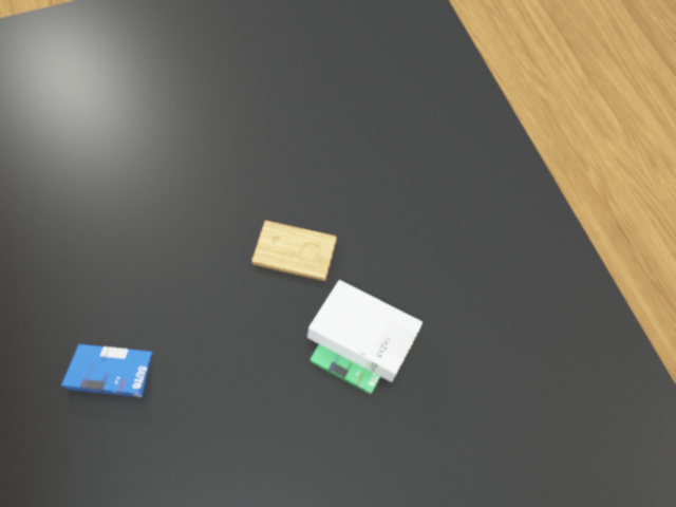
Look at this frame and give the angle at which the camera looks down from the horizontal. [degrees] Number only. 64
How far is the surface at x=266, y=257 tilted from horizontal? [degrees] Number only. 1
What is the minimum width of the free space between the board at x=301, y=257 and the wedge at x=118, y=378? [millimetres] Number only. 182
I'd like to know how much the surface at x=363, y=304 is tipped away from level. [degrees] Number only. 10
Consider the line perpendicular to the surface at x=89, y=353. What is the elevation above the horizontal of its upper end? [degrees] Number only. 72
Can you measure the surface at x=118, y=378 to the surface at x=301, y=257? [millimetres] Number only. 292
